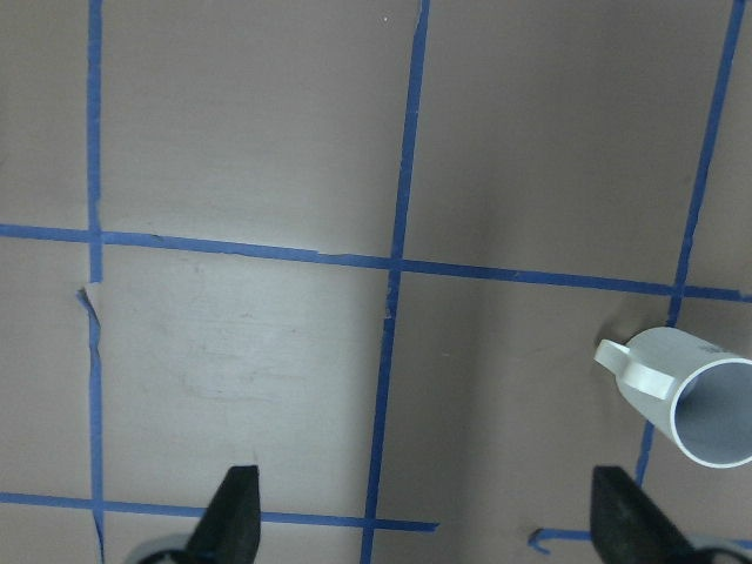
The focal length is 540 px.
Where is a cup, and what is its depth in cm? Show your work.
Position in the image: (685, 382)
Endpoints: (662, 432), (702, 339)
Size in the image = sqrt((702 - 662)^2 + (432 - 339)^2) = 101 px
Actual size ≈ 7.8 cm
Distance = focal length * actual size / size in the image = 540 * 7.8 / 101 = 41.7 cm
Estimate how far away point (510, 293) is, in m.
0.463
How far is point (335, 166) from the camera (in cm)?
43.8
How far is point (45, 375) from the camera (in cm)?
46.3
